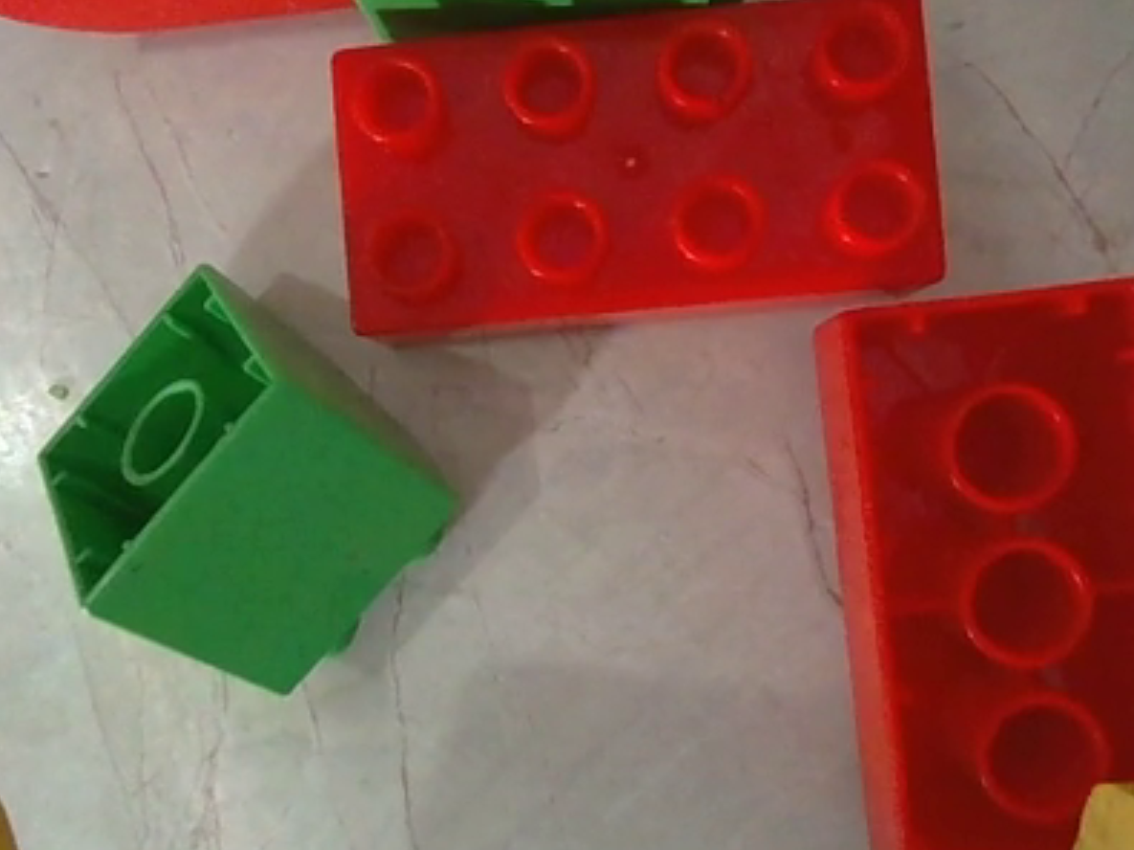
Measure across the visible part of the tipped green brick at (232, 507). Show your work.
True size ≈ 4.2 cm
Opposite edges: (95, 387), (359, 618)
Apparent size = √((359 − 95)² + (618 − 387)²) = 351 px
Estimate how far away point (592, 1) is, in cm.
11.9
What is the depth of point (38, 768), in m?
0.15
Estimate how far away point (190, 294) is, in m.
0.13
